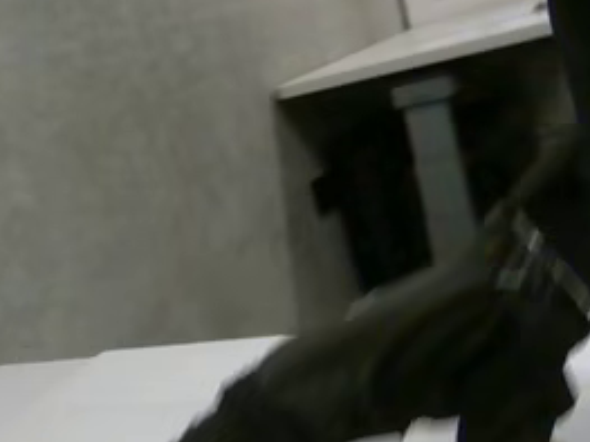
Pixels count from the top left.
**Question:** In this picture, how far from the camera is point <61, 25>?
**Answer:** The camera is 115.1 cm from point <61, 25>.

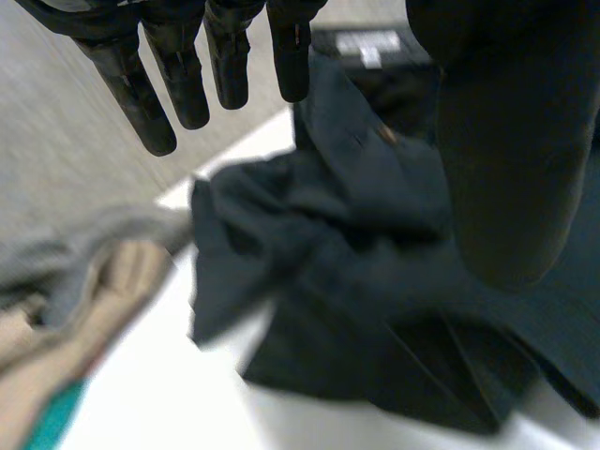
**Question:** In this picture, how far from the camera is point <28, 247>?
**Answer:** The camera is 34.2 cm from point <28, 247>.

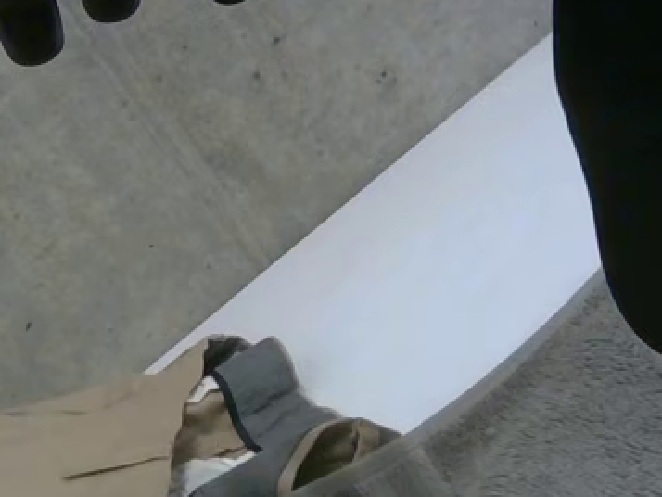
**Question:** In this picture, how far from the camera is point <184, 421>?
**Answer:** The camera is 38.6 cm from point <184, 421>.

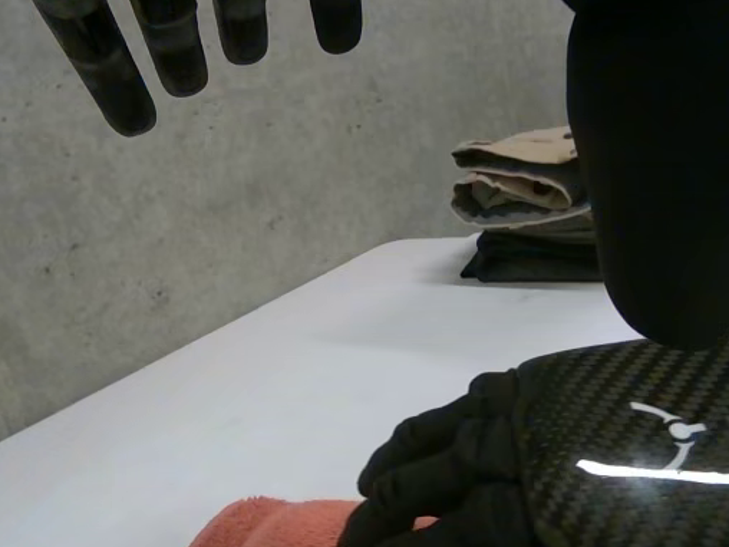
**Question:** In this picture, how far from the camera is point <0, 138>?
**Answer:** The camera is 57.8 cm from point <0, 138>.

